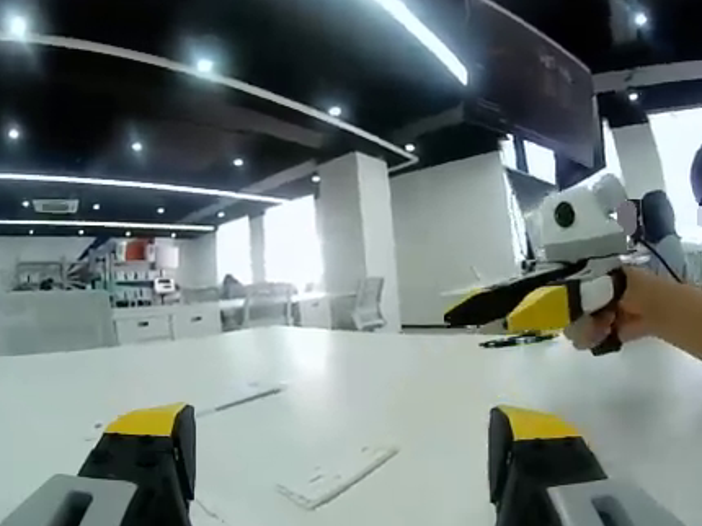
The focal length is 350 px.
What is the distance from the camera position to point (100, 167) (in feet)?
12.148

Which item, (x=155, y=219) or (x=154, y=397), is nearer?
(x=154, y=397)

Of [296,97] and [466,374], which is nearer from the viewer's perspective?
[466,374]

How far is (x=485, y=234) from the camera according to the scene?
4646 millimetres

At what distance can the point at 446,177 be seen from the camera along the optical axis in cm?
509.8

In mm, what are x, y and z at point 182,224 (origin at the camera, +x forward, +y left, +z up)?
(5396, 2887, 666)

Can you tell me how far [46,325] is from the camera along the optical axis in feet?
2.389

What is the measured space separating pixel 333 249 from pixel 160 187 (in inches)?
109.91

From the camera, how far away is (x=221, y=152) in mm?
4215

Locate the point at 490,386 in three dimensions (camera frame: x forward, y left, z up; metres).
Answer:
(0.409, -0.186, -0.162)

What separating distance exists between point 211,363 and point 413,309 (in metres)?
4.792

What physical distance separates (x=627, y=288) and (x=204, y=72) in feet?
9.649

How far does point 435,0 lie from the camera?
2057 millimetres

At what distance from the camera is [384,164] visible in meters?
5.184

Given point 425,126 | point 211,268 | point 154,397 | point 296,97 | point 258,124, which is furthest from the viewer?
point 211,268

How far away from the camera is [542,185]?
91.0cm

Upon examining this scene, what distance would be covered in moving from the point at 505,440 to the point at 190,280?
588.0 cm

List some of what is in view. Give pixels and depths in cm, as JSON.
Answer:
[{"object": "dark monitor", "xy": [531, 74], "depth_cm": 75.1}]
